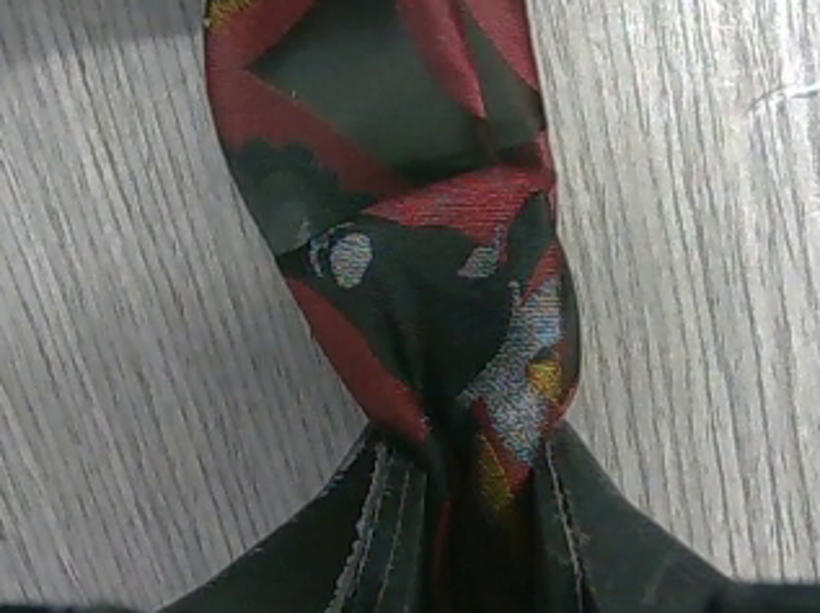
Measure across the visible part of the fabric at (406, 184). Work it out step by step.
Actual size ≈ 4.0 cm
Endpoints: (250, 208), (549, 163)
Apparent size = √((549 − 250)² + (208 − 163)²) = 302 px
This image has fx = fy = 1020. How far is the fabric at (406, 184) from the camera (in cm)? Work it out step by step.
Distance from the camera = focal length × actual size / apparent size = 1020 × 4.0 / 302 = 13.5 cm
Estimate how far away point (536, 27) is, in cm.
13.5
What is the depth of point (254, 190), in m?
0.132
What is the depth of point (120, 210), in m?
0.142
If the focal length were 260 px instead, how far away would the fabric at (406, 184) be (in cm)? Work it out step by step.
Distance from the camera = focal length × actual size / apparent size = 260 × 4.0 / 302 = 3.4 cm
